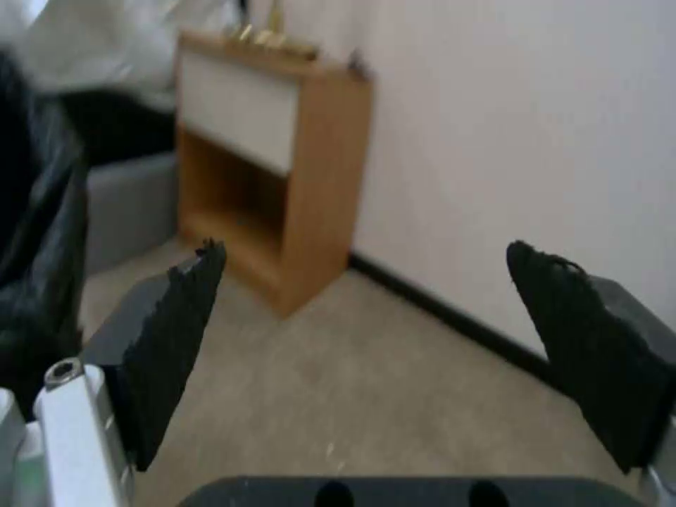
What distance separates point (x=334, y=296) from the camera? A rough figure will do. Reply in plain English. Close to 96cm.
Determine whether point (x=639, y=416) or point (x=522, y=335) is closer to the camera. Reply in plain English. Point (x=639, y=416), by the look of it.
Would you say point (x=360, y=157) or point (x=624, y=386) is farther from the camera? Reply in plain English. That's point (x=360, y=157).
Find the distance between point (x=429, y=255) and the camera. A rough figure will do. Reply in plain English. That's 95cm.
